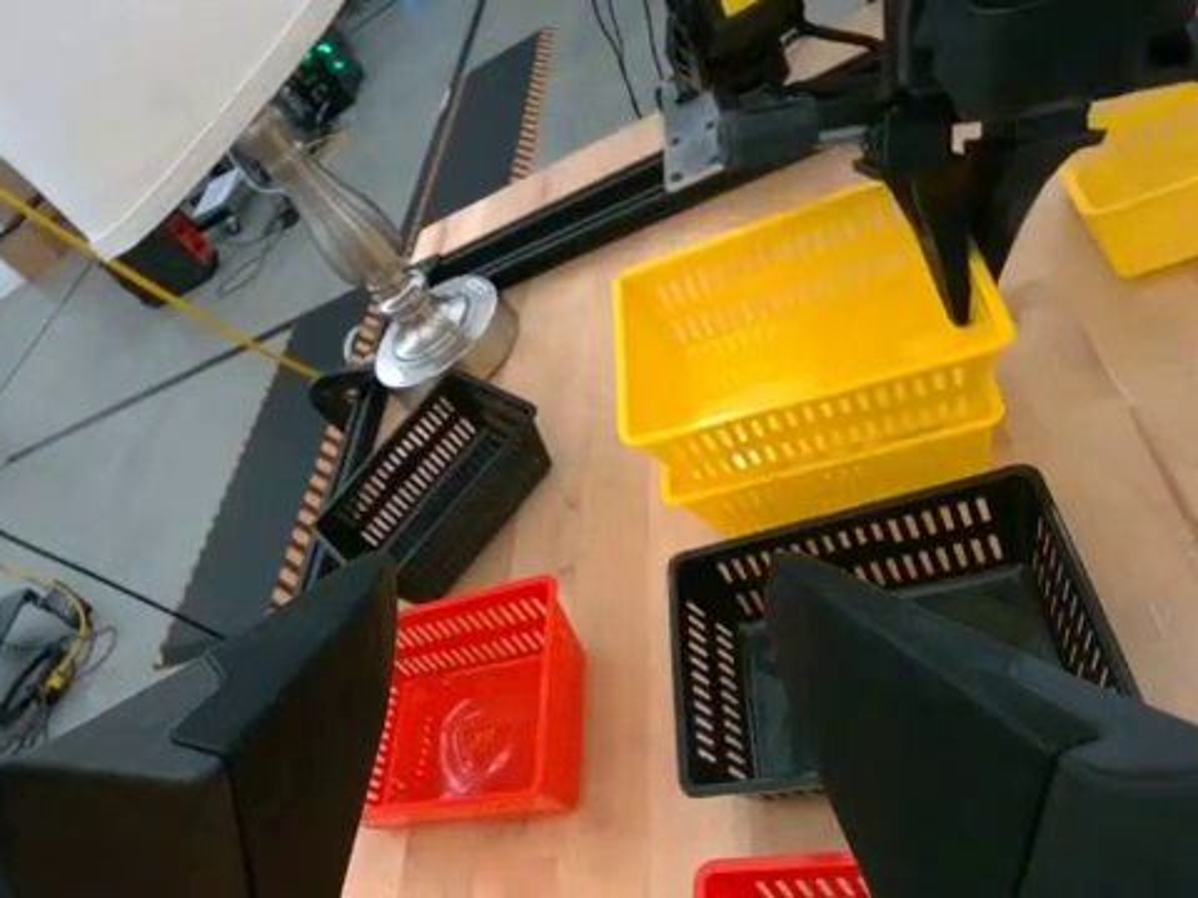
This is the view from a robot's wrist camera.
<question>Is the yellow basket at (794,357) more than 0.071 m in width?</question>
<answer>Yes.</answer>
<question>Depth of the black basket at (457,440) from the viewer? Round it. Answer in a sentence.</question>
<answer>The black basket at (457,440) lies at roughly 0.60 m from the camera.</answer>
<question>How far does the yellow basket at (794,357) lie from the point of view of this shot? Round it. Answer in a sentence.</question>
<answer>The yellow basket at (794,357) lies at roughly 0.44 m from the camera.</answer>
